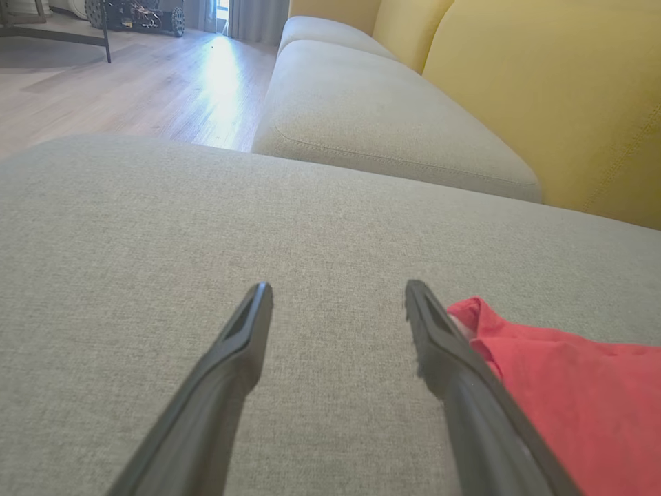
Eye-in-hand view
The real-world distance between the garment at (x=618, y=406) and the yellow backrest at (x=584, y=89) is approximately 0.718 m.
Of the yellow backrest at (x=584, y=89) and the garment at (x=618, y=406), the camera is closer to the garment.
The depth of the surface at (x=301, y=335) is 0.189 m.
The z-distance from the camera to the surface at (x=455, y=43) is 1.203 m.
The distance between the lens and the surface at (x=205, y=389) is 0.066 m.
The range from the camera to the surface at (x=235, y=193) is 0.300 m.
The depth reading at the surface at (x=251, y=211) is 0.279 m.
